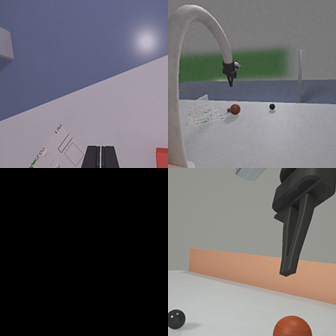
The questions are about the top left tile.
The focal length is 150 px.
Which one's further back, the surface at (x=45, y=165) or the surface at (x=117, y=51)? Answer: surface at (x=117, y=51)
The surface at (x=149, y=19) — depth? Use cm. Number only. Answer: 99.6
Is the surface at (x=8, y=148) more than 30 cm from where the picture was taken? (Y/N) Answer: Y.
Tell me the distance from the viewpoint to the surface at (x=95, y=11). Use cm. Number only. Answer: 120.5
